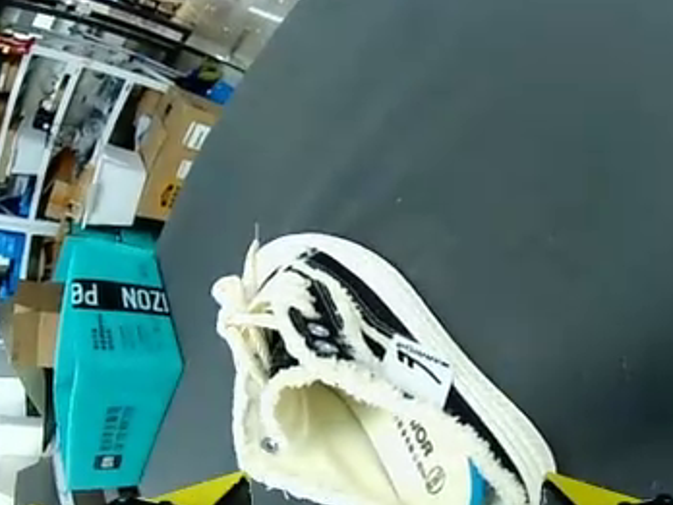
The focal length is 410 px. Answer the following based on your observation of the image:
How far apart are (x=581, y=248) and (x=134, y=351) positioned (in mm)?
475

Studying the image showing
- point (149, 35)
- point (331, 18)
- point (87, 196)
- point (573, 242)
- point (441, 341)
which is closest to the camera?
point (573, 242)

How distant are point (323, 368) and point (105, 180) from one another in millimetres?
1606

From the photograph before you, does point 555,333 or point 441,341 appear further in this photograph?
point 441,341

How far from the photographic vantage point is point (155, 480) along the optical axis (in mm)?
531

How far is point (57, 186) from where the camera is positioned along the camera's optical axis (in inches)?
86.35

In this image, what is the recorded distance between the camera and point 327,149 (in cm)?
35.3

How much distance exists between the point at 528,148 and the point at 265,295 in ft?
0.578

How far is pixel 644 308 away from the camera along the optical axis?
0.152 meters

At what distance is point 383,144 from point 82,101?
2.575m

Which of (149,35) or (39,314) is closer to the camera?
(39,314)

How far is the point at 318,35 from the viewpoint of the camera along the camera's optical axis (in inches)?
16.79

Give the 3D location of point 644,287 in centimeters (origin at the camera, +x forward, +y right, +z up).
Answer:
(15.5, 14.7, -1.1)

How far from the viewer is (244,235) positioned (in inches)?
16.73

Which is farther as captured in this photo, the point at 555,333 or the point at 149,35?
the point at 149,35

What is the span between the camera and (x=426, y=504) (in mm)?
172

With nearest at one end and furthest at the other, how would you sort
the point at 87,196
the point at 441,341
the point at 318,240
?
the point at 441,341, the point at 318,240, the point at 87,196

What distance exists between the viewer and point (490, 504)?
0.493ft

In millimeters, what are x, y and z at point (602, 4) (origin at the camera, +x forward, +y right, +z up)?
(195, 167, 180)

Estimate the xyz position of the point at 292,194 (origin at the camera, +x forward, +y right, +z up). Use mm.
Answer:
(375, -41, 54)

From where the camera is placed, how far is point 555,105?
0.687 feet

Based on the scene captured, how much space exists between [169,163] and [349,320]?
61.24 inches

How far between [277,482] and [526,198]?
0.203 metres
